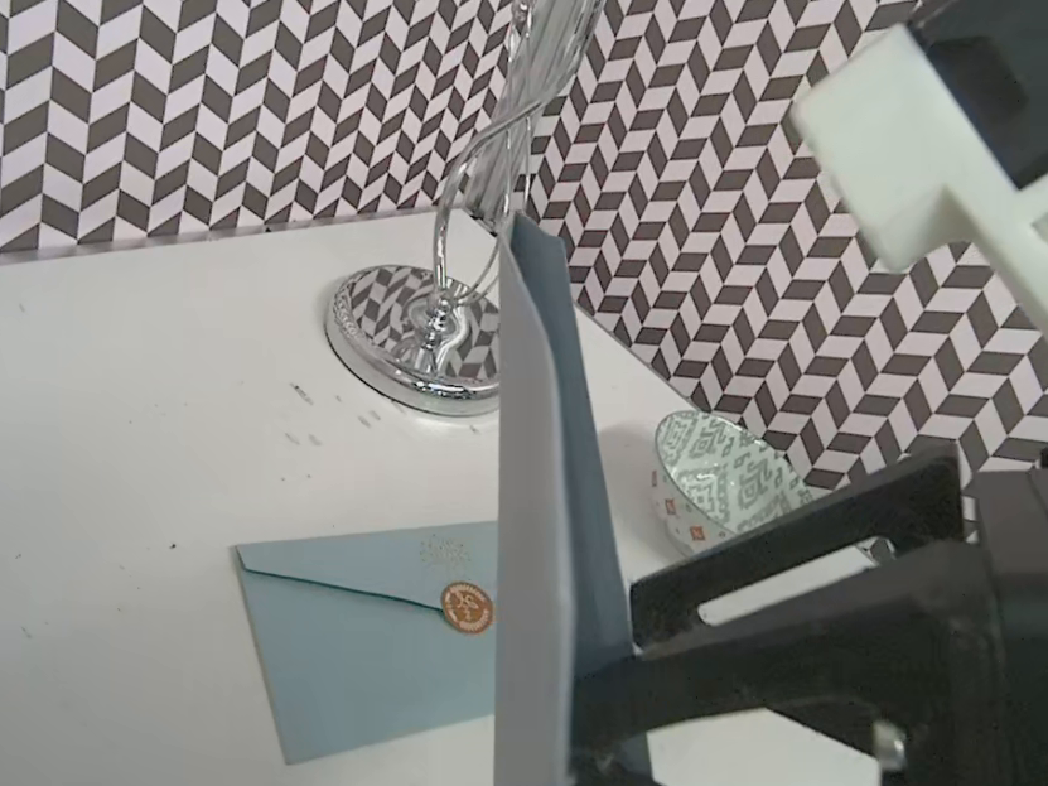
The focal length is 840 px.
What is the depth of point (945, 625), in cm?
11.2
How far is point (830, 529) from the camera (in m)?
0.18
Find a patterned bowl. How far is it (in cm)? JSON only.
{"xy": [723, 485], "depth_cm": 55.8}
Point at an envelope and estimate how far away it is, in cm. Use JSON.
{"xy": [378, 674], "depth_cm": 40.2}
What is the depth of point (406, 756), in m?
0.38
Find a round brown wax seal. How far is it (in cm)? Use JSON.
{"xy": [463, 599], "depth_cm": 45.5}
